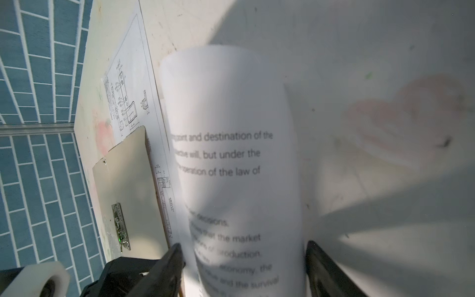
Using top-left origin pixel coordinates, which of the drawing file or the beige folder has the maximum vertical coordinate? the beige folder
When the beige folder is dragged toward the photo's centre, which side of it leads, left or right? right
Were the photo reflected across its vertical midline, where would the beige folder end up, left or right? right
Hooking the drawing file and towing it leftward across the picture would take it which way, away from the centre or toward the centre? away from the centre
If the image is split into two equal columns numbered 0 and 1 from the left, which holds the drawing file, column 1 or column 0? column 0
